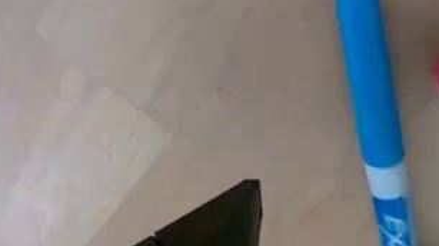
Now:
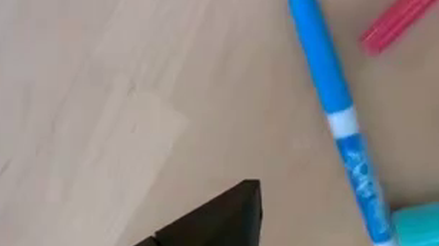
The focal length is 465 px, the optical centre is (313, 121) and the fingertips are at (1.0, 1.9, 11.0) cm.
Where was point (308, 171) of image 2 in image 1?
[326, 222]
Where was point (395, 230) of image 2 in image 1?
out of view
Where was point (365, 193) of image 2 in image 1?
out of view
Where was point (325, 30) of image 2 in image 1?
[384, 46]
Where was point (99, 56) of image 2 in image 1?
[45, 36]
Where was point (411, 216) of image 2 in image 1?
out of view
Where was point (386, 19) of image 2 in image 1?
out of view
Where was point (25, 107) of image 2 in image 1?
out of view
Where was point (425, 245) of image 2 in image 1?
out of view
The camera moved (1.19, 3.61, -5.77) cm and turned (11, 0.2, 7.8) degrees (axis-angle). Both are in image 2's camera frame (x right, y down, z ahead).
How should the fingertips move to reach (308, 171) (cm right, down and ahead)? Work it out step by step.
Match in image 1: (326, 222)
Lens distortion: small
Without the rotation = (326, 222) rotated by (-11, -0.2, -7.8) degrees = (346, 318)
Shift in y = 318 - 171 = 147 px
Pixels from centre = 318 - 121 = 197 px
Depth = (focal length · move down - pixels from centre · move ahead) / shift = (465 · 3.61 - 197 · (-5.77)) / 147 = (1678.65 - (-1136.69)) / 147 = 2815.34 / 147 = 19.2 cm
Right of the camera = (x - centre x) · depth / focal length = (308 - 313) · 19.2 / 465 = -0.2 cm
Down from the camera = (y - centre y) · depth / focal length = (171 - 121) · 19.2 / 465 = 2.1 cm
Offset = (right, down, depth) - fingertips = (-0.2, 2.1, 19.2) - (1.0, 1.9, 11.0) = (-1.2, 0.2, 8.2) cm
Is that point where the fingertips would close? no
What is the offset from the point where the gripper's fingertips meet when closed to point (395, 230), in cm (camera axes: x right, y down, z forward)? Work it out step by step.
Match in image 1: out of view, so can't triangulate
Estimated depth ≈ 19.0 cm
Right of the camera = (x - centre x) · depth / focal length = (395 - 313) · 19.0 / 465 = 3.4 cm
Down from the camera = (y - centre y) · depth / focal length = (230 - 121) · 19.0 / 465 = 4.5 cm
Offset = (right, down, depth) - fingertips = (3.4, 4.5, 19.0) - (1.0, 1.9, 11.0) = (2.4, 2.6, 8.0) cm
Is that point where the fingertips would close? no
